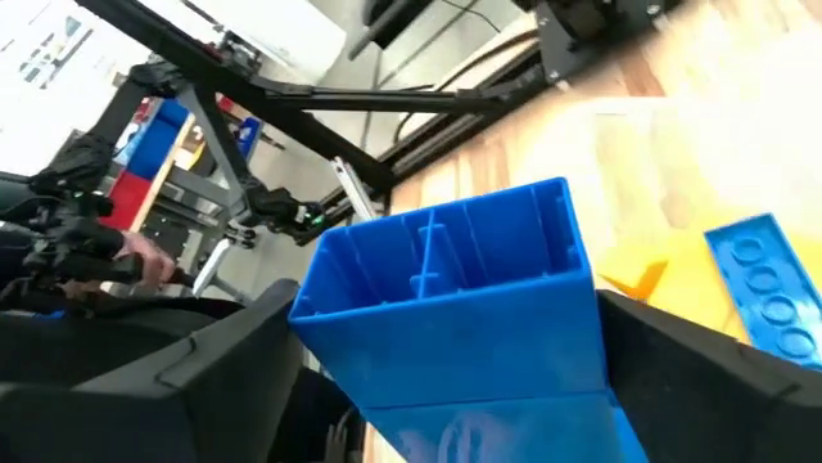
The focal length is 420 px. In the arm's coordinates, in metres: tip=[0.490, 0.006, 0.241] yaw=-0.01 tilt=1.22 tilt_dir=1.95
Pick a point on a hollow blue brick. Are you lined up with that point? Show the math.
Hollow blue brick: at (450, 302)
Where the gripper would land, going straight down: (451, 304)
Offset right in the image ≈ 0.015 m
Offset up in the image ≈ -0.014 m
Image right, in the arm's axes = (cos(yaw), sin(yaw)) = (cos(-0.01), sin(-0.01)) = (1.000, -0.010)
Image up, in the arm's axes = (-sin(yaw), cos(yaw)) = (0.010, 1.000)
Move = offset right × image right + offset up × image up = 0.015 × (1.000, -0.010) + (-0.014) × (0.010, 1.000) = (0.015, -0.014) m
New position = tip + move = (0.490, 0.006) + (0.015, -0.014) = (0.505, -0.008) m
Distance to move = √(0.015² + (-0.014)²) = 0.021 m
Lined up (within 0.02 m)? 0.021 ≥ 0.02, so no
